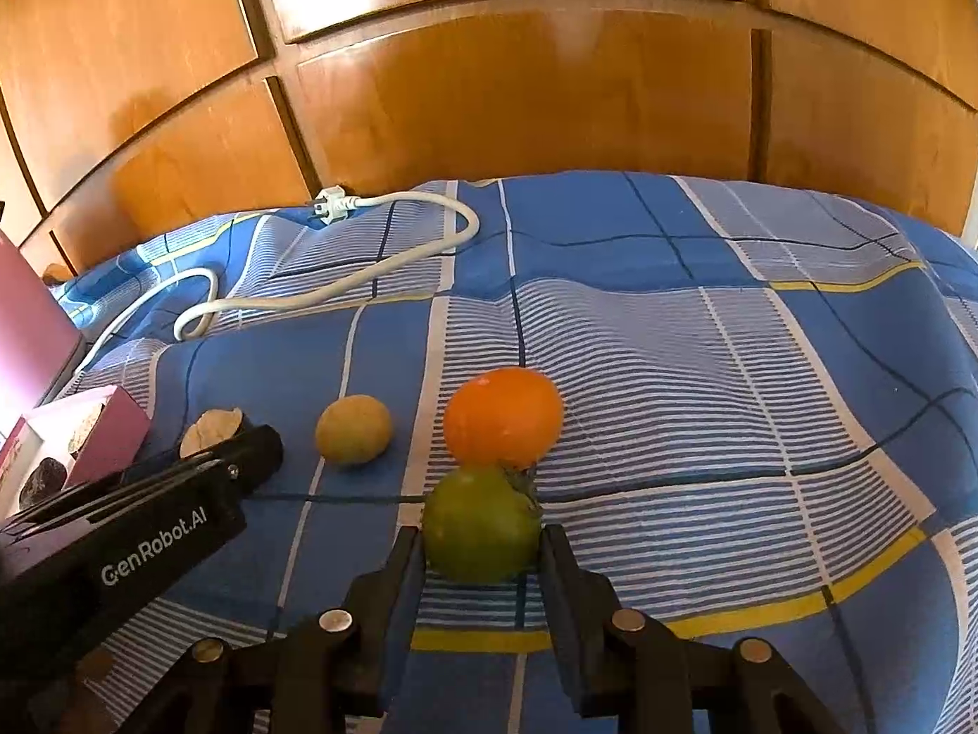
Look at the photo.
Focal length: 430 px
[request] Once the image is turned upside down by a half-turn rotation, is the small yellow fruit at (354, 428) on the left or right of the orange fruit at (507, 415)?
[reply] right
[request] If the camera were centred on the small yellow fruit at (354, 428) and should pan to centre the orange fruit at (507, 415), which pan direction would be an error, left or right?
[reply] left
